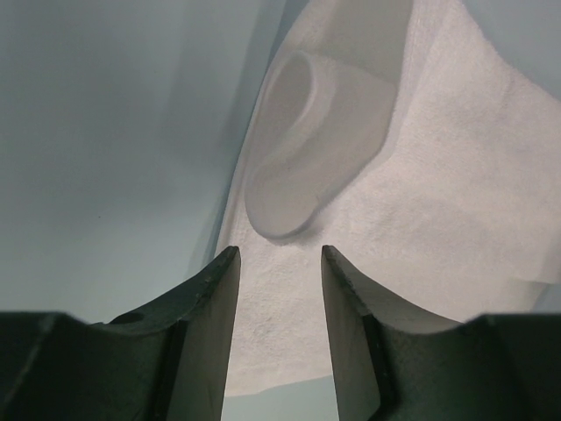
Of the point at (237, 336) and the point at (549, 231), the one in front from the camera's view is the point at (237, 336).
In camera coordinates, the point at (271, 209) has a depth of 6.5 inches.
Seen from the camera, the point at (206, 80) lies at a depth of 6.0 inches.
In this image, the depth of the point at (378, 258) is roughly 9.2 inches.
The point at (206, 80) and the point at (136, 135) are 1.5 inches apart.
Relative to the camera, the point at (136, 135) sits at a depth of 5.8 inches.
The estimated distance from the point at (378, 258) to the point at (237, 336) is 4.2 inches.
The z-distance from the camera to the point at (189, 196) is 6.5 inches.
